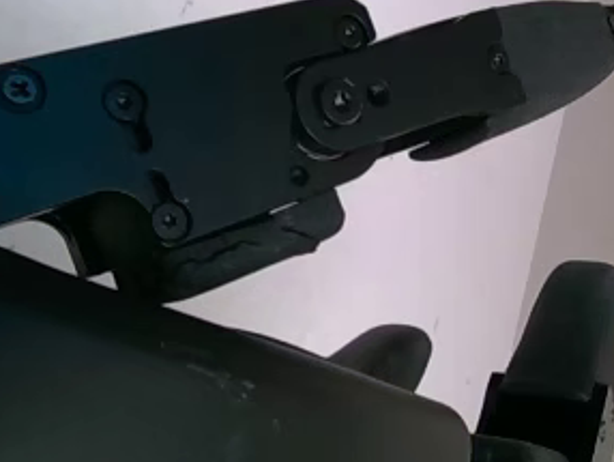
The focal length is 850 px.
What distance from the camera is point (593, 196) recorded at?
1.907ft

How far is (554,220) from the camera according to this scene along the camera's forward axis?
1.919 ft

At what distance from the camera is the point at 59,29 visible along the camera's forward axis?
24.2 cm

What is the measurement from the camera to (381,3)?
38.6cm

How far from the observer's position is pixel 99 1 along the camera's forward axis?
0.832 ft

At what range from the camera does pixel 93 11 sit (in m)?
0.25

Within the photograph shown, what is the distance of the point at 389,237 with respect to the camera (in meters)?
0.42
